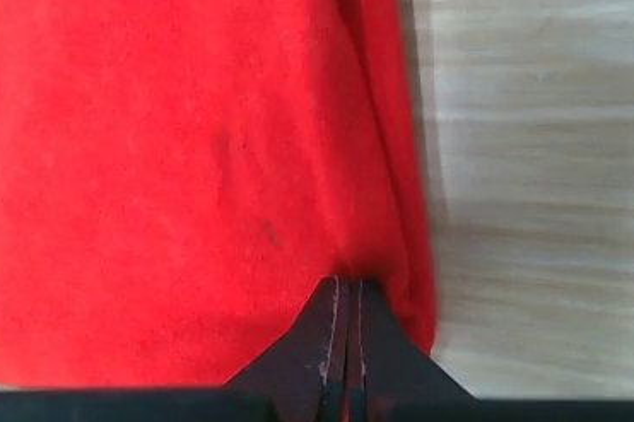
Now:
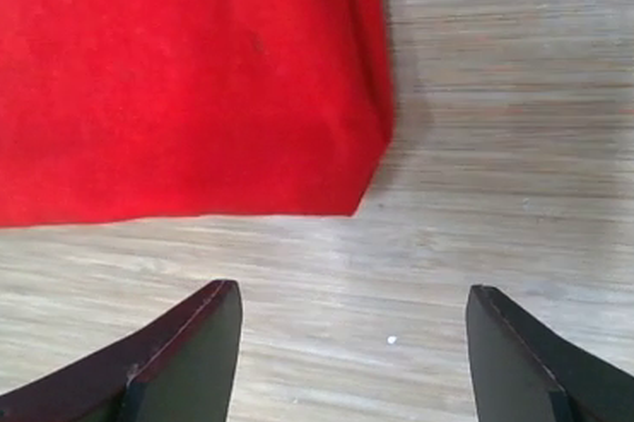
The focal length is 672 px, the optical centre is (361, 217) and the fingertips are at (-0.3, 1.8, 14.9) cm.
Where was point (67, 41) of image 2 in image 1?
[58, 210]
